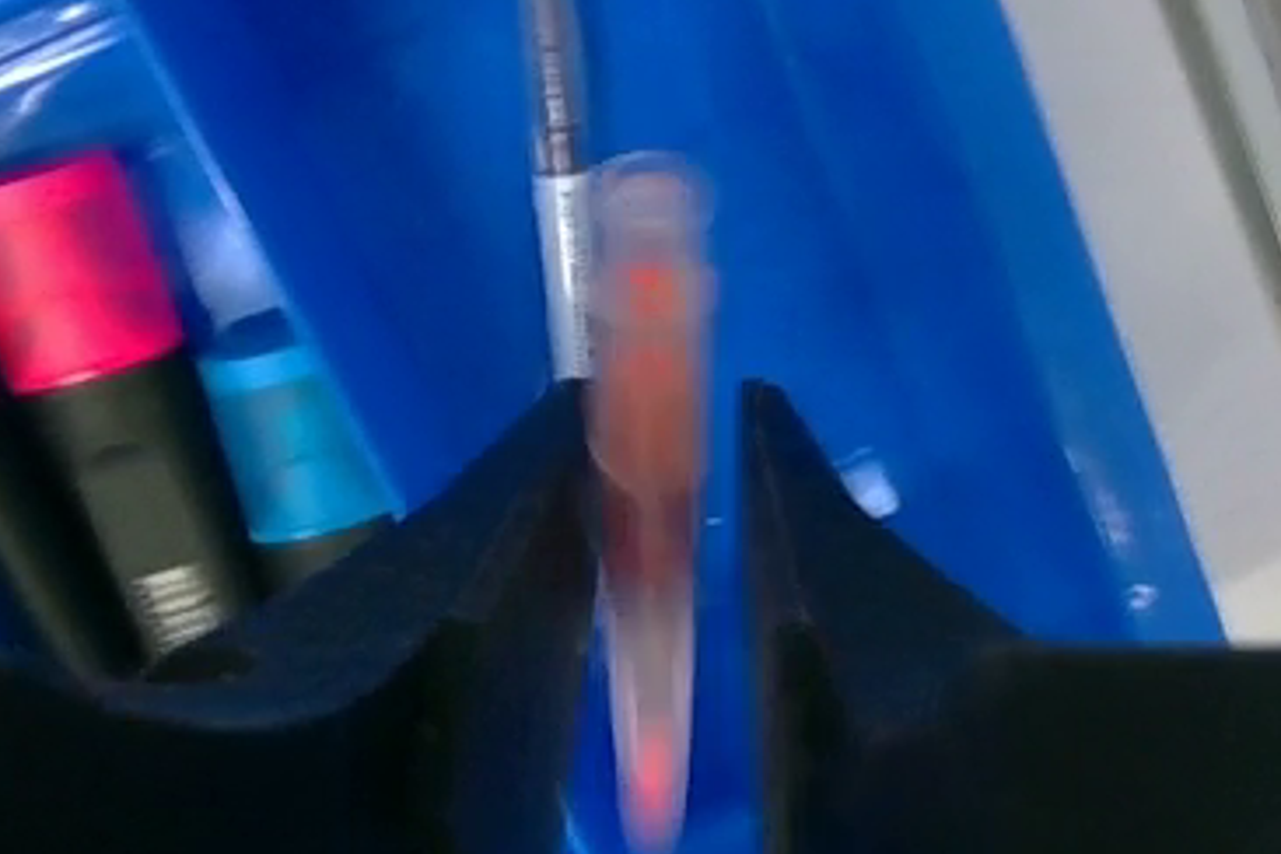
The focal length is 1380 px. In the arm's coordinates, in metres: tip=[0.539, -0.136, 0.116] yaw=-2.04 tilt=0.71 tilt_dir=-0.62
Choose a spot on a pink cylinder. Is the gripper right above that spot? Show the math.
Pink cylinder: pixel (50, 239)
Going straight down, the gripper lands at: (662, 414)
Offset right in the image ≈ -0.085 m
Offset up in the image ≈ 0.008 m
Image right, in the arm's axes = (cos(yaw), sin(yaw)) = (cos(-2.04), sin(-2.04)) = (-0.452, -0.892)
Image up, in the arm's axes = (-sin(yaw), cos(yaw)) = (0.892, -0.452)
Move = offset right * image right + offset up * image up = -0.085 * (-0.452, -0.892) + 0.008 * (0.892, -0.452) = (0.046, 0.072) m
New position = tip + move = (0.539, -0.136) + (0.046, 0.072) = (0.585, -0.064) m
Distance to move = sqrt(0.046^2 + 0.072^2) = 0.085 m
Lined up (within 0.02 m)? 0.085 >= 0.02, so no
